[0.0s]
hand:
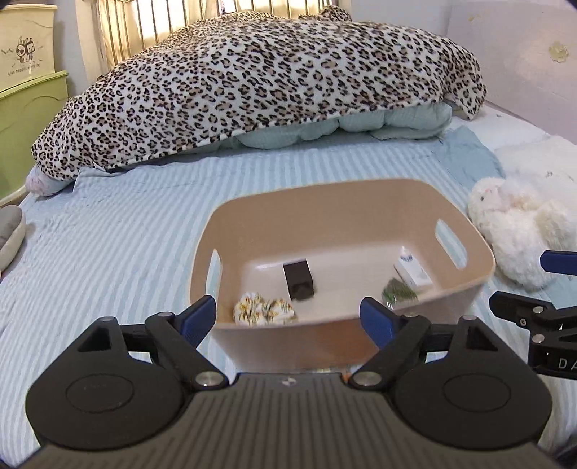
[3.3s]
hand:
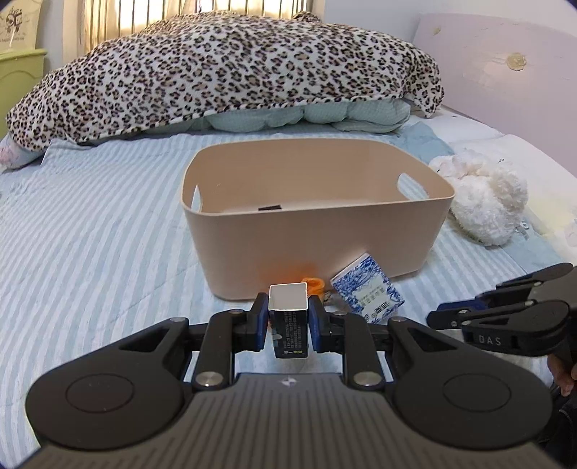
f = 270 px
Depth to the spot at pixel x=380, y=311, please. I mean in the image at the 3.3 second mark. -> 0.244m
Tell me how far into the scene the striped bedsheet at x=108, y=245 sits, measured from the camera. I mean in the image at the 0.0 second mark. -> 0.450m
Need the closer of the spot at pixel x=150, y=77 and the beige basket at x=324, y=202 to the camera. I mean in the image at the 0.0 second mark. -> The beige basket at x=324, y=202
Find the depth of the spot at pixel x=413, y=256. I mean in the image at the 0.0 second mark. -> 0.371m
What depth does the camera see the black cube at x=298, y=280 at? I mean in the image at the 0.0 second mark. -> 0.337m
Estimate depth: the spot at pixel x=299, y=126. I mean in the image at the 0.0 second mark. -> 0.703m
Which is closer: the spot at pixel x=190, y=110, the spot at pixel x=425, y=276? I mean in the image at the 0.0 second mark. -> The spot at pixel x=425, y=276
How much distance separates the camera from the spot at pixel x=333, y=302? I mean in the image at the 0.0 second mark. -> 0.338m
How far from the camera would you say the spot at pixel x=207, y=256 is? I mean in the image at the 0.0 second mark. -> 0.290m
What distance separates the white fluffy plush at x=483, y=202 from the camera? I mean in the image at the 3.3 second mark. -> 0.347m
